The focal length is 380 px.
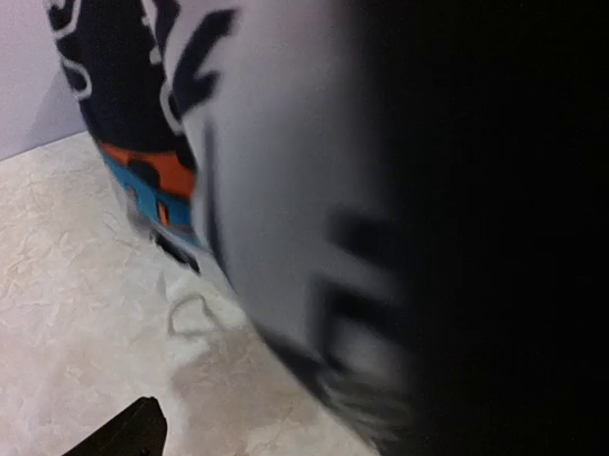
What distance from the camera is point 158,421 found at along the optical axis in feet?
0.304

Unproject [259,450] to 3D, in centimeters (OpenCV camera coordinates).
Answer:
(-3.4, 16.0, 24.1)

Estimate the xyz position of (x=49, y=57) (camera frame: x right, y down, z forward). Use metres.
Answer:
(-0.353, -0.233, 0.412)

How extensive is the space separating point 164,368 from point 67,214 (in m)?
0.221

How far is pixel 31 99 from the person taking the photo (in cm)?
42.5

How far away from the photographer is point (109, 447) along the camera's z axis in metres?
0.067

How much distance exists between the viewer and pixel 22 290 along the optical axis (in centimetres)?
29.2

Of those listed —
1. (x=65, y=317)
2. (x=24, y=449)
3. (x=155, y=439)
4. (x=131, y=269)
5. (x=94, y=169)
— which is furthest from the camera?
(x=94, y=169)

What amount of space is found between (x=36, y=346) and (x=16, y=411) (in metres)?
0.061

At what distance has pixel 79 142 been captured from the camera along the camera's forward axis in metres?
0.475

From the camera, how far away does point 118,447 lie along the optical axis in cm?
7.0

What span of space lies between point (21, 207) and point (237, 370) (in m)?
0.319

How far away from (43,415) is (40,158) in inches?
14.14

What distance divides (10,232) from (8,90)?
0.215 m

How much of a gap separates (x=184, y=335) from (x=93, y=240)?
0.151 metres

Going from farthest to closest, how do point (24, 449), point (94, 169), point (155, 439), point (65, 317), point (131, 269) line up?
1. point (94, 169)
2. point (131, 269)
3. point (65, 317)
4. point (24, 449)
5. point (155, 439)

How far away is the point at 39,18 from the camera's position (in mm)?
367

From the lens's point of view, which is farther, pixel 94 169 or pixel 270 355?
pixel 94 169

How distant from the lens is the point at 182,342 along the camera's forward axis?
0.971ft

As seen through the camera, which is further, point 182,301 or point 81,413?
point 182,301

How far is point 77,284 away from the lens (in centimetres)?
31.3

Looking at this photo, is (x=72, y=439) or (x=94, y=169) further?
(x=94, y=169)

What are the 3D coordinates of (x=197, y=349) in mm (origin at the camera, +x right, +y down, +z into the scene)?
(-88, 99, 295)
